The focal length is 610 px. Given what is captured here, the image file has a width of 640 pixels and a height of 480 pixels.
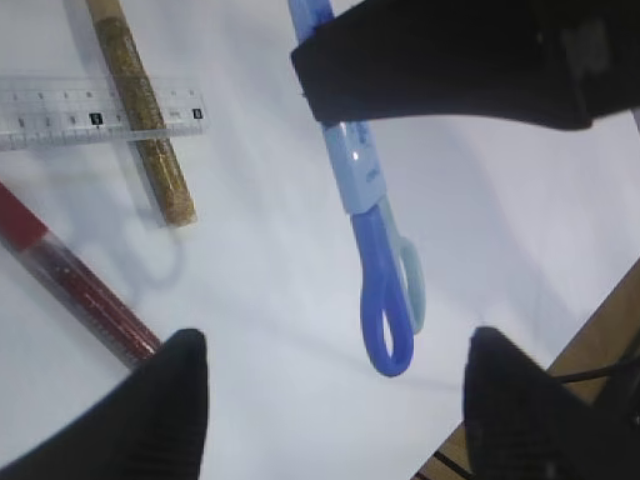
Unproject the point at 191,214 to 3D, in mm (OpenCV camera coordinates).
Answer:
(-59, -12, 284)

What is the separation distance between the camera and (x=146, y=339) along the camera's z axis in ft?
0.84

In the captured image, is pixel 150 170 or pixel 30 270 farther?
pixel 150 170

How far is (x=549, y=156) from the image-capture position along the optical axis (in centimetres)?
56.0

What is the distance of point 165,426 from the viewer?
9.4 centimetres

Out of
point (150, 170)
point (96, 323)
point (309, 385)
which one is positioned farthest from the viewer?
point (309, 385)

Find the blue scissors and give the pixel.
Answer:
[360, 185]

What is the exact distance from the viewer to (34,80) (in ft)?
0.81

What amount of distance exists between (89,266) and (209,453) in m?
0.10

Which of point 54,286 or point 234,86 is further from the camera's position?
point 234,86

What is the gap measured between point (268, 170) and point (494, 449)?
0.802ft

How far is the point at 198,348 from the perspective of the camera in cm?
10.9

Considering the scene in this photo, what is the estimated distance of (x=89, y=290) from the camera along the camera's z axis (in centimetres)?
24.4

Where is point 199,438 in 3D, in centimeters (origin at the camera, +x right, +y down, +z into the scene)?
(-2.2, 3.6, 11.4)

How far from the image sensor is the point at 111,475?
7.4cm

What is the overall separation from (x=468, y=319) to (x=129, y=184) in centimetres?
25.4

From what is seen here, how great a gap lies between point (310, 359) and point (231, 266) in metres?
0.07

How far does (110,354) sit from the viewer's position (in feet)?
0.84
